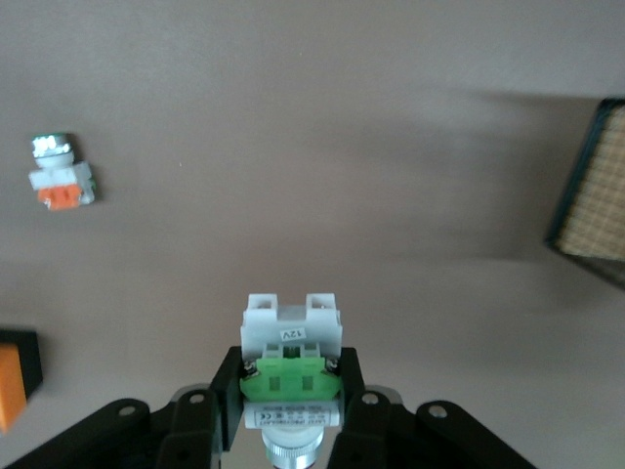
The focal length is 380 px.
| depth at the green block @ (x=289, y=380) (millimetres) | 135 |
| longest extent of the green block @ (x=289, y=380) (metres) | 0.035 |
